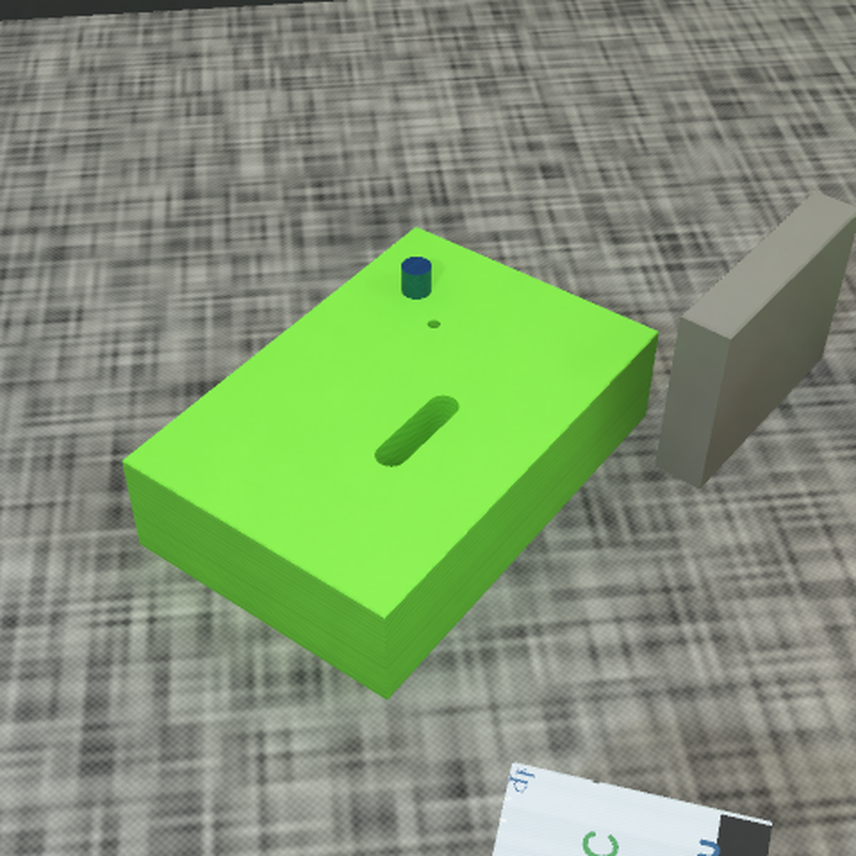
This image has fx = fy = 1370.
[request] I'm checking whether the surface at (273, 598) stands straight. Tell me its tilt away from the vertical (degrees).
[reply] about 0°
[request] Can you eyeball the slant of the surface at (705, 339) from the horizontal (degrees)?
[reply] about 89°
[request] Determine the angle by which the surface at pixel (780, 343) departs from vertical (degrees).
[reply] about 0°
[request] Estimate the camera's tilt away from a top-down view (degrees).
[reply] about 46°
